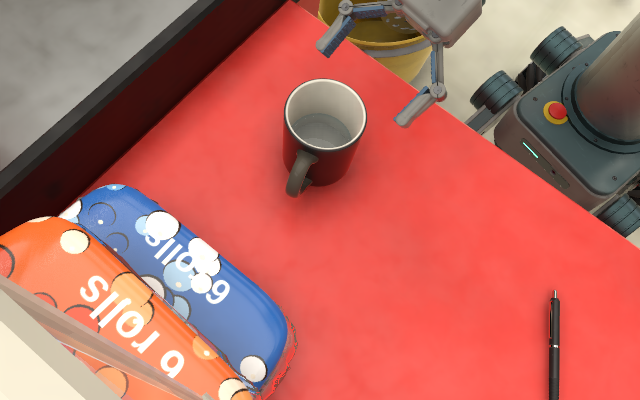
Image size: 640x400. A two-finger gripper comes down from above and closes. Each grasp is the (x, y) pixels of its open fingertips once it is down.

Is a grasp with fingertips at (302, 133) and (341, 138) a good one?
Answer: No

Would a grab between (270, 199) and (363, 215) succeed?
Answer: No

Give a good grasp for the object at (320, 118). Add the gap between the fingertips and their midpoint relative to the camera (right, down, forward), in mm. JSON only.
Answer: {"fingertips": [[277, 141], [367, 142]], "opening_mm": 90, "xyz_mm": [3, -58, 574]}

